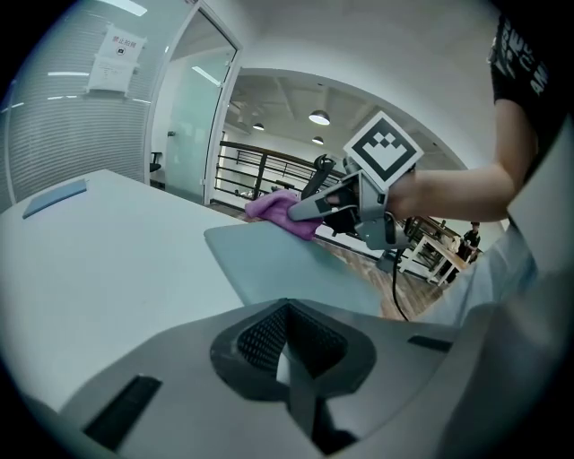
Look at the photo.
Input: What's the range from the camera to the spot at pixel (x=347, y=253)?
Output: 1.911 meters
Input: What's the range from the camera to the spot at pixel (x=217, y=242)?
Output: 0.160 meters
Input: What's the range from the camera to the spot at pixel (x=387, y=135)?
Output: 0.101 meters
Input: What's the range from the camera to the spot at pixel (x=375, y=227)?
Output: 0.159 meters
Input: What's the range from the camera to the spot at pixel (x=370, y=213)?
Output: 0.140 meters
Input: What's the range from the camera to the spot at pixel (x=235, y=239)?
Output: 0.174 meters
